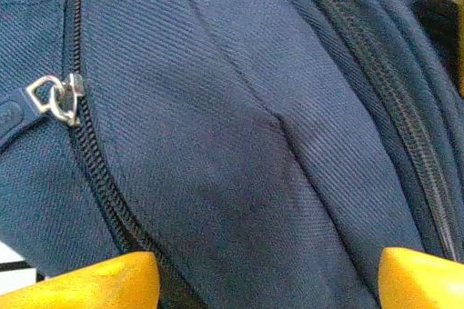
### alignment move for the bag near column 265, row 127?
Go 0 mm to the left and 29 mm up.

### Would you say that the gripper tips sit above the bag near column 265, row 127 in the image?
No.

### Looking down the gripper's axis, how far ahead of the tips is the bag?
Estimated 23 mm.

